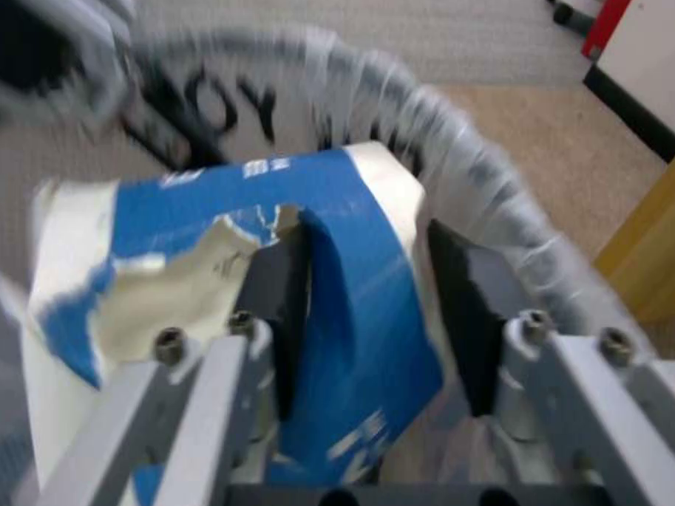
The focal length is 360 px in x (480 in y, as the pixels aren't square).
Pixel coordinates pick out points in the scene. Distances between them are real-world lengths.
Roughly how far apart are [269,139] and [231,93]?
2.1 cm

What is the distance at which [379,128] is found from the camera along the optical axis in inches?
5.23

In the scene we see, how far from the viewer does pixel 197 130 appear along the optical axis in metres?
0.158

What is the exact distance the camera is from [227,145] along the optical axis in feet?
0.534

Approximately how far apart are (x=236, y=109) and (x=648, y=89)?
1.174 metres

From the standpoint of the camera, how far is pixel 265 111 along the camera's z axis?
0.505 feet

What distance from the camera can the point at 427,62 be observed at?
2.888 ft

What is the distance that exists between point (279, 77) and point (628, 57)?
3.913 feet

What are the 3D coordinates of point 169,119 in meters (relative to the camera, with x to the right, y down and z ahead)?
(-0.072, -0.043, 0.154)

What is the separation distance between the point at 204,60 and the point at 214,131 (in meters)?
0.023

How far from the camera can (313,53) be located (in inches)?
5.34

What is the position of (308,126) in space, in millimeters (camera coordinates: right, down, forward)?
(-12, -40, 150)

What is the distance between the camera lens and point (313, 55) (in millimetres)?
136

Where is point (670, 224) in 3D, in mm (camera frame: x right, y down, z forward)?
(374, -24, 392)

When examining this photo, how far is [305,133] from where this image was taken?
152 mm

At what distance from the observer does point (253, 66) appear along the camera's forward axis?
0.147m

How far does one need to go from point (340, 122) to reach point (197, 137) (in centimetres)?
6.6
